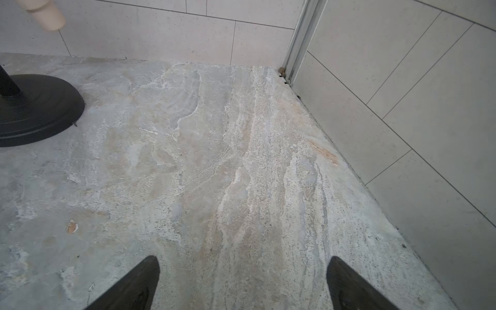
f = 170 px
Q: Robot, how far are your fingertips from the black round-based stand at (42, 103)?
A: ~0.288 metres.
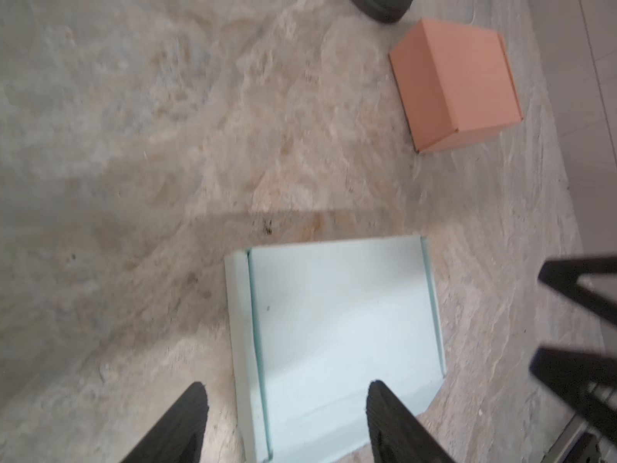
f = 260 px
Q: Robot, how far are your fingertips from the orange box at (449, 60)?
A: ~0.310 metres.
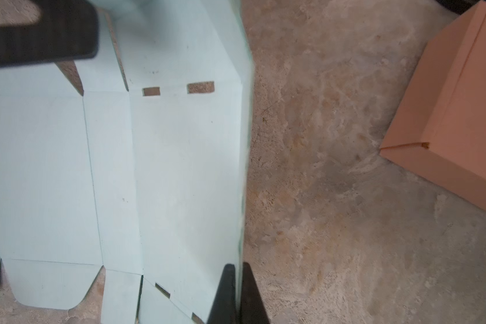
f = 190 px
Q: Robot, how far are your fingertips from the orange box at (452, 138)?
A: ~0.167 metres.
